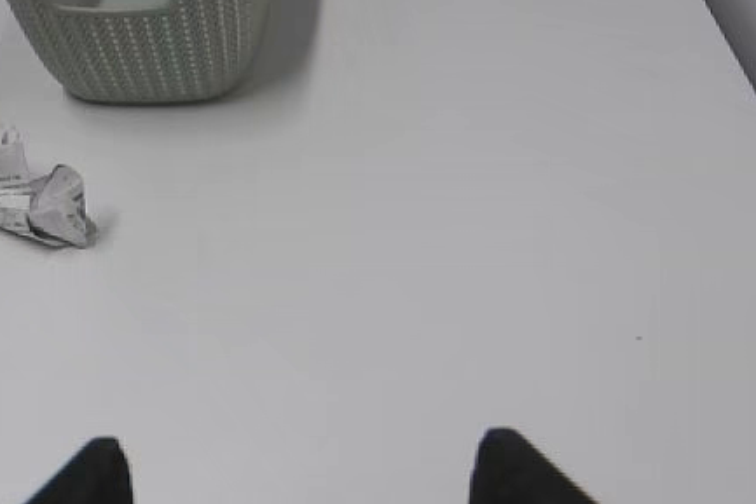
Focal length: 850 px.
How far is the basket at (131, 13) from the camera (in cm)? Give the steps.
Physical size ≈ 14.1 cm
Edges: (18, 20), (264, 20)
Size in pixels = 264 - 18 = 246 px
Depth = focal length × physical size / size in pixels = 850 × 14.1 / 246 = 48.7 cm
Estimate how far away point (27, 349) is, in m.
0.427
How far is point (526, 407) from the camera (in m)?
0.389
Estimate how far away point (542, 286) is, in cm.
43.0
